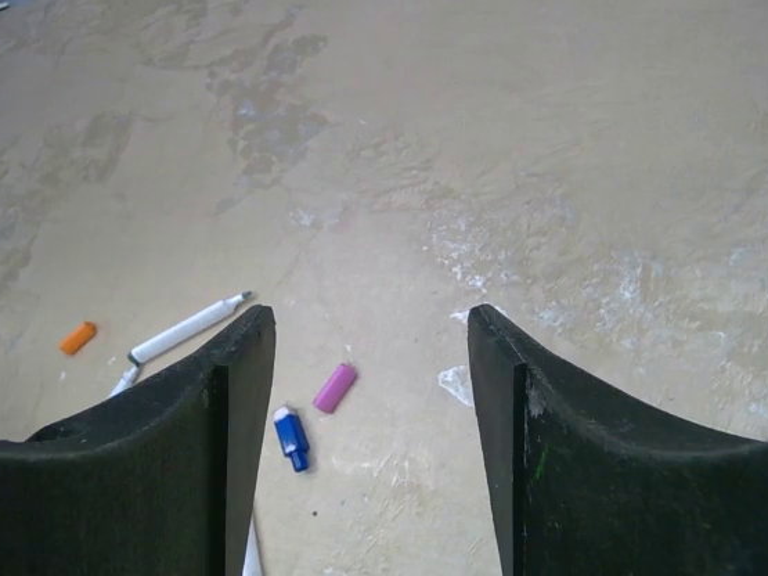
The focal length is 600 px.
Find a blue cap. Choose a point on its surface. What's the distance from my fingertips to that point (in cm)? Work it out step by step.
Where the fingertips would meet: at (370, 315), depth ≈ 15.0 cm
Blue cap: at (289, 438), depth ≈ 35.7 cm
Forward = object depth - fingertip depth = 35.7 - 15.0 = 20.7 cm
Right of the fingertips ≈ -5.0 cm
Down from the fingertips ≈ 9.5 cm
Total distance = √(forward² + right² + down²) = √(20.7² + (-5.0)² + 9.5²) = 23.3 cm
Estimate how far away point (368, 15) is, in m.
0.484
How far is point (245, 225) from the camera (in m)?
0.456
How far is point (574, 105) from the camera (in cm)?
37.0
